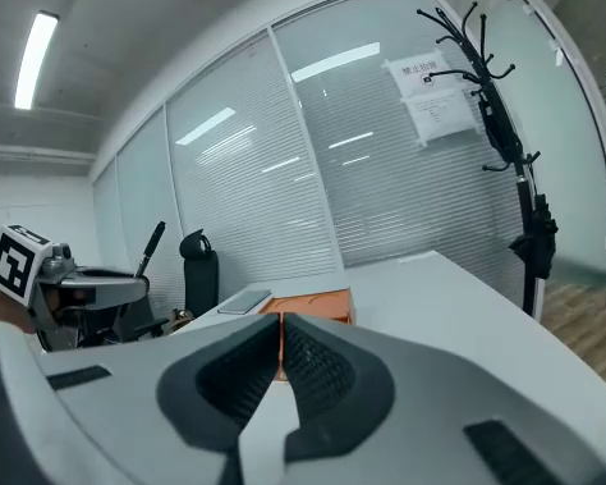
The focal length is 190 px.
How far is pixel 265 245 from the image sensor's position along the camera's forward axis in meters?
1.117

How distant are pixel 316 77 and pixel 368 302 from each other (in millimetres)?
1140

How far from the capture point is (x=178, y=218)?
129.6 cm

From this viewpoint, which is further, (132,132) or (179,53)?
(132,132)

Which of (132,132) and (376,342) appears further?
(132,132)

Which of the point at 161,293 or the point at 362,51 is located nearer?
the point at 362,51

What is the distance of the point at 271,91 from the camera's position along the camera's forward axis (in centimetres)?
93.5

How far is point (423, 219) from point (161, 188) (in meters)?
1.862

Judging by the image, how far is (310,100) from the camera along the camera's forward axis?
0.896 m

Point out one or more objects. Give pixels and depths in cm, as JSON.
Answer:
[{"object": "box", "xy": [311, 305], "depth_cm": 52.4}]

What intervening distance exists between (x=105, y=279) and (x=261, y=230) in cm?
95.7

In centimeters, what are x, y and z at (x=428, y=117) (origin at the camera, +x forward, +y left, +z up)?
(74.3, -63.0, 57.8)

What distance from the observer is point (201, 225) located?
1248mm

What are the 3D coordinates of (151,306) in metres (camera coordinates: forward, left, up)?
(1.641, 1.544, -0.720)

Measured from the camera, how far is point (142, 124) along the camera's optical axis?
1.317 metres

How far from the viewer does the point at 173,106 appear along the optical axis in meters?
1.180

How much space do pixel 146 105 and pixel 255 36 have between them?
1.349 metres

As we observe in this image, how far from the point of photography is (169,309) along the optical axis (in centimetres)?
152.7
